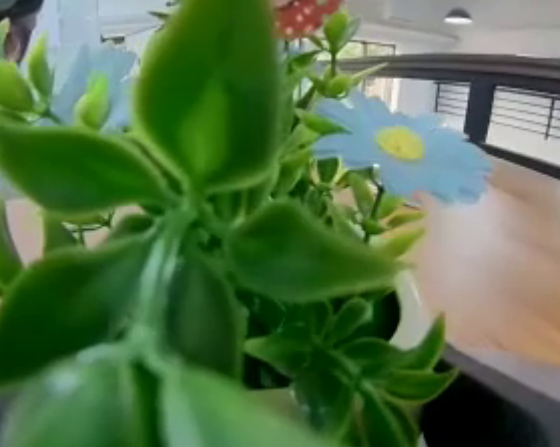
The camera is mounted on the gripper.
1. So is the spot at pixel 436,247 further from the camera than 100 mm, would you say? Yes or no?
yes
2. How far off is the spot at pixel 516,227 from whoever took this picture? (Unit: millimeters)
302 mm
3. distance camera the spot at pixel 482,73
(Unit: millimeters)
623 mm
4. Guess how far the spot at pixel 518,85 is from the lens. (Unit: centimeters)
55.8 cm
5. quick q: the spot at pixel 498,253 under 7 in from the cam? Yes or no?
no
